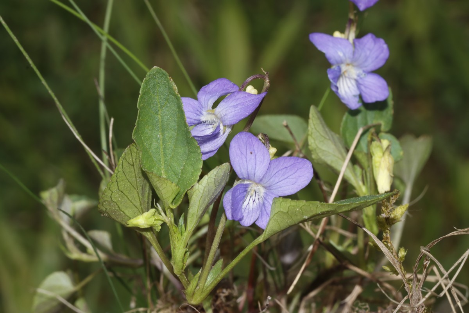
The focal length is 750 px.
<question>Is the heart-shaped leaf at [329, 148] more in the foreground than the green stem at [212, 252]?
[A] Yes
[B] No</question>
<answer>B</answer>
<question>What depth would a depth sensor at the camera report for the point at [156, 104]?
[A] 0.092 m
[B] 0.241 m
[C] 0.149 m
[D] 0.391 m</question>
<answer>C</answer>
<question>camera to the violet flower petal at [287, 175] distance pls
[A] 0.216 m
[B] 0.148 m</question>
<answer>B</answer>
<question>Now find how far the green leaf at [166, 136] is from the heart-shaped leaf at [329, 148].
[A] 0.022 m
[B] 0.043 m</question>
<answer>B</answer>
